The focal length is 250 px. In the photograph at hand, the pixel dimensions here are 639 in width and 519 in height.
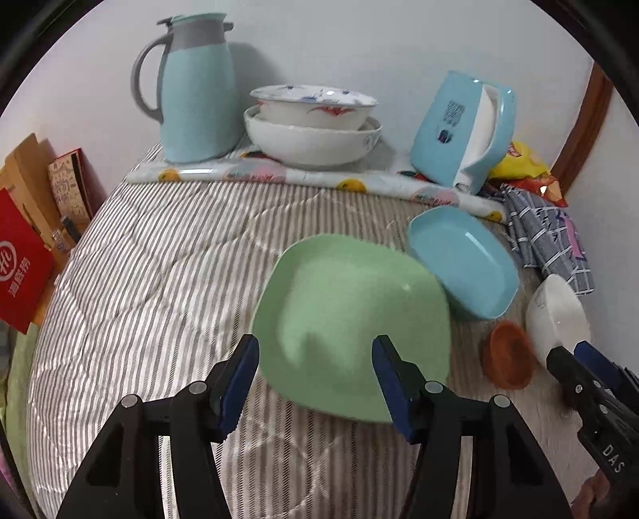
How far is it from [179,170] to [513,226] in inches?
19.61

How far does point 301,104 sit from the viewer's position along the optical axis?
225mm

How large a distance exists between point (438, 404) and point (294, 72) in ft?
1.531

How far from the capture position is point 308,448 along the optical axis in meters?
0.142

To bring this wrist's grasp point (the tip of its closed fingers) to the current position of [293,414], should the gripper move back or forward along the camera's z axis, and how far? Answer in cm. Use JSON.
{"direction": "forward", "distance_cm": 2.5}

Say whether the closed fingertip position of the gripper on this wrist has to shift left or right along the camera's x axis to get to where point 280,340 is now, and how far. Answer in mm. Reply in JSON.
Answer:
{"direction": "left", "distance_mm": 25}

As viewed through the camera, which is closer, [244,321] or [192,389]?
[192,389]

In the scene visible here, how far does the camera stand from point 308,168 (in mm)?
290

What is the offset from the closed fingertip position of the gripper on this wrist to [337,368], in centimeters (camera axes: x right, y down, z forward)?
(1.6, 2.9, 3.6)

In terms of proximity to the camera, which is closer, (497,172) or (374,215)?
(374,215)

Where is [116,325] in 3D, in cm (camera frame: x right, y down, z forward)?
(-18.3, 4.4, 16.9)

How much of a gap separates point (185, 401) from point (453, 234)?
0.313 metres

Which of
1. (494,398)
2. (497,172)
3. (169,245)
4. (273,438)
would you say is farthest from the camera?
(497,172)

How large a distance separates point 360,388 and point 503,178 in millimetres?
463

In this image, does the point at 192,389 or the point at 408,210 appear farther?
the point at 408,210

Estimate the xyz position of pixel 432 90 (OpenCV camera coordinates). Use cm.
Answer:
(21.6, -34.7, 31.8)

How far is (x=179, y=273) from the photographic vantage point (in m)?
0.208

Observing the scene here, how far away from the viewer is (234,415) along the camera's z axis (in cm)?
7.5

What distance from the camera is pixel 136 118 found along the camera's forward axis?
12.77 inches

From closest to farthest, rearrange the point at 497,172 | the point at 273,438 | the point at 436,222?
the point at 273,438 → the point at 436,222 → the point at 497,172

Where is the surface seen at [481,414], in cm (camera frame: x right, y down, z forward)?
(5.8, 4.7, 6.1)

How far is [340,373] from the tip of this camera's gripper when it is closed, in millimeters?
50

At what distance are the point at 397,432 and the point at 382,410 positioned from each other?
3.6 cm

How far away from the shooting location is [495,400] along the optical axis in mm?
60

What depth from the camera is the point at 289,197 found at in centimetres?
28.2

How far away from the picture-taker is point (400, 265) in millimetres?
203

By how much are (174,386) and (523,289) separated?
1.363 feet
